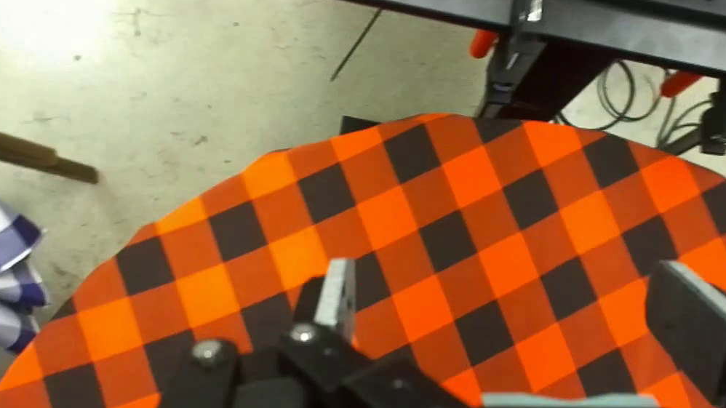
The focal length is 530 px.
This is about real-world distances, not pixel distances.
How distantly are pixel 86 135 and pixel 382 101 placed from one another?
0.745 m

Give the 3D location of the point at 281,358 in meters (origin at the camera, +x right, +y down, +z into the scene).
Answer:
(-0.017, 0.033, 0.112)

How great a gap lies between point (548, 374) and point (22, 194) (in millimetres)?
1369

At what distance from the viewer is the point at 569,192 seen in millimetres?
470

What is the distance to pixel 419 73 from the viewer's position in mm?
1388

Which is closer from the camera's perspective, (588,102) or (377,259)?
(377,259)

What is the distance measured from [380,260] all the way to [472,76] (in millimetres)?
1021

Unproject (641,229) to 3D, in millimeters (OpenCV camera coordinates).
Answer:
(249, 23, 461)

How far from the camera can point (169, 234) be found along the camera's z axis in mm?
479

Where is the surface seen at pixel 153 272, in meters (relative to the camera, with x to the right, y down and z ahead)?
(-0.180, 0.059, 0.473)

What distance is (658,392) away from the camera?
0.434 metres

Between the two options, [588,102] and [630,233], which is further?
[588,102]

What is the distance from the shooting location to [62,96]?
55.60 inches

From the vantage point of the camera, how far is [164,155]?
1.381 metres

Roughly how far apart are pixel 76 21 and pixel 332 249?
1309mm

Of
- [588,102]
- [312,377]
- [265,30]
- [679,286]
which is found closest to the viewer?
[312,377]

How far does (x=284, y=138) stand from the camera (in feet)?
4.534

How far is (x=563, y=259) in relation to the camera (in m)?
0.460

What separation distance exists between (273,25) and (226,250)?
1.087 metres

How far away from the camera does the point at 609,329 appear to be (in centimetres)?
44.6

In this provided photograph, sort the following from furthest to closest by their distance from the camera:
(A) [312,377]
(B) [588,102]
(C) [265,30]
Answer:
(C) [265,30], (B) [588,102], (A) [312,377]

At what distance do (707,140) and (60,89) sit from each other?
4.751 feet

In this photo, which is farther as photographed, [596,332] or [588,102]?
[588,102]
